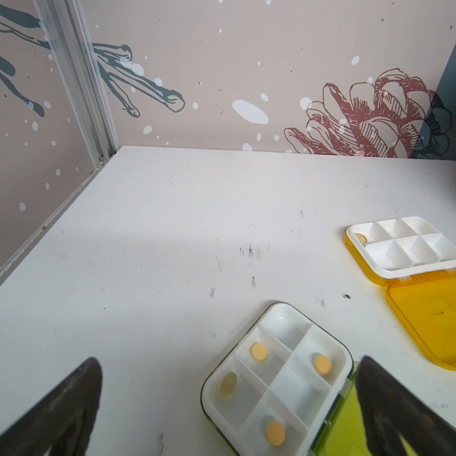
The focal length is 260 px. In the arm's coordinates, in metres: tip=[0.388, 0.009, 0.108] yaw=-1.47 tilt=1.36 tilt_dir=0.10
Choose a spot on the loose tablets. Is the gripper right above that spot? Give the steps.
Loose tablets: pixel (259, 352)
Going straight down, the gripper lands at: (227, 436)
Offset right in the image ≈ 0.023 m
Offset up in the image ≈ 0.048 m
Image right, in the arm's axes = (cos(yaw), sin(yaw)) = (cos(-1.47), sin(-1.47)) = (0.101, -0.995)
Image up, in the arm's axes = (-sin(yaw), cos(yaw)) = (0.995, 0.101)
Move = offset right × image right + offset up × image up = 0.023 × (0.101, -0.995) + 0.048 × (0.995, 0.101) = (0.050, -0.018) m
New position = tip + move = (0.388, 0.009) + (0.050, -0.018) = (0.438, -0.009) m
Distance to move = √(0.050² + (-0.018)²) = 0.053 m
Lined up (within 0.02 m)? 0.053 ≥ 0.02, so no
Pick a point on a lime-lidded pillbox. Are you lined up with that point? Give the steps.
Lime-lidded pillbox: pixel (276, 387)
Going straight down, the gripper lands at: (227, 436)
Offset right in the image ≈ 0.032 m
Offset up in the image ≈ 0.026 m
Image right, in the arm's axes = (cos(yaw), sin(yaw)) = (cos(-1.47), sin(-1.47)) = (0.101, -0.995)
Image up, in the arm's axes = (-sin(yaw), cos(yaw)) = (0.995, 0.101)
Move = offset right × image right + offset up × image up = 0.032 × (0.101, -0.995) + 0.026 × (0.995, 0.101) = (0.029, -0.029) m
New position = tip + move = (0.388, 0.009) + (0.029, -0.029) = (0.417, -0.020) m
Distance to move = √(0.029² + (-0.029)²) = 0.041 m
Lined up (within 0.02 m)? 0.041 ≥ 0.02, so no
